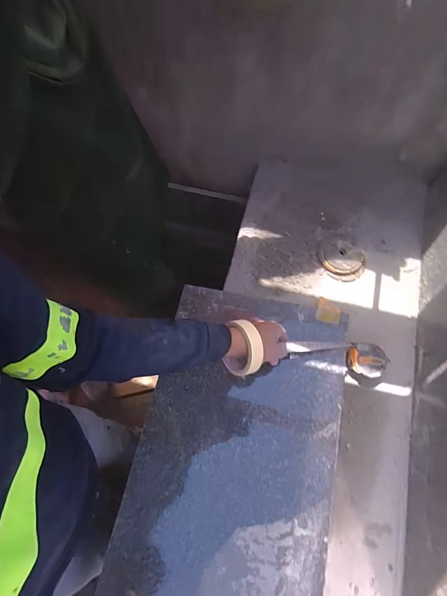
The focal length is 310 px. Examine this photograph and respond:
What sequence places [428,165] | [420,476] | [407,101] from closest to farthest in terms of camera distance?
[420,476] < [407,101] < [428,165]

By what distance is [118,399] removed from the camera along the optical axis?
137.5cm

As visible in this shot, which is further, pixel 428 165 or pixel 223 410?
pixel 428 165

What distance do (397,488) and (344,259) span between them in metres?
0.480

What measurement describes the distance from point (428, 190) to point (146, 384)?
1.241m

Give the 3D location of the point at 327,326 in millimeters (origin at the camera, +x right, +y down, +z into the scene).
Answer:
(228, 62, 684)

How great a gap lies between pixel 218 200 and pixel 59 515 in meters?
0.922

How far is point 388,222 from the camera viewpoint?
2.807ft

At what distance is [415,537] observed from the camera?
523 mm

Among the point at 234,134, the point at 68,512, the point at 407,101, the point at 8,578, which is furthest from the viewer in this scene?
the point at 234,134

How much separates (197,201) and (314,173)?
1.345 ft

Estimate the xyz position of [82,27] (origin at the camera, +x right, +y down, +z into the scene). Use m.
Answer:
(-0.185, -0.353, 0.409)

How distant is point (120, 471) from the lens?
102.9 cm

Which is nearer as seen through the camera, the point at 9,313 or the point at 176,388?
the point at 9,313

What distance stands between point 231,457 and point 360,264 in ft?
1.698

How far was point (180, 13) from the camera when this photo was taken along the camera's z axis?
1.766 ft

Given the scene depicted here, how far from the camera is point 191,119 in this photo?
0.835 m

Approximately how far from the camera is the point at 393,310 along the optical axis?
0.712 meters

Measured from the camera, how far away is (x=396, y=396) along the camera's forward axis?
648mm

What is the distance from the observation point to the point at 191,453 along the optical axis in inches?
23.89

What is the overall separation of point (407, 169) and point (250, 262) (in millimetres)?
435

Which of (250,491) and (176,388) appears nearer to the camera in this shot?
(250,491)

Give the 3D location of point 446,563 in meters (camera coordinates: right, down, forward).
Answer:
(0.326, 0.388, 0.457)
